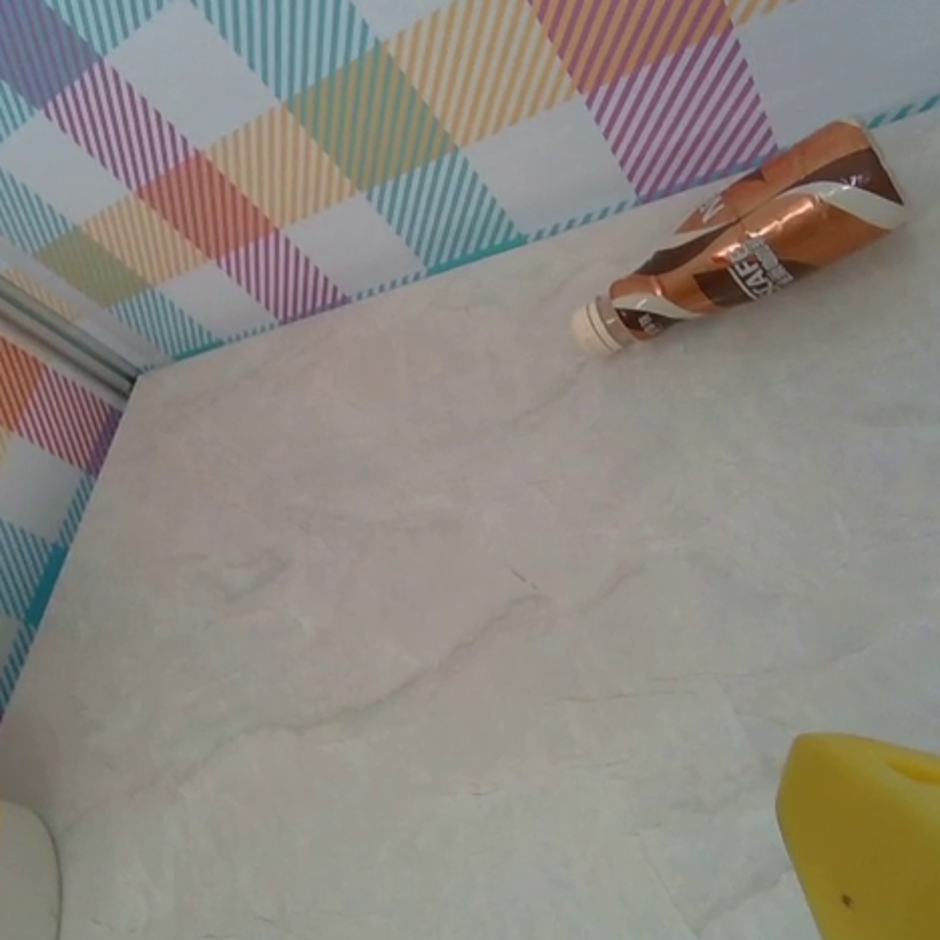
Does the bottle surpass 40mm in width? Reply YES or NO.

YES

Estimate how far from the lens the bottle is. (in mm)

357mm

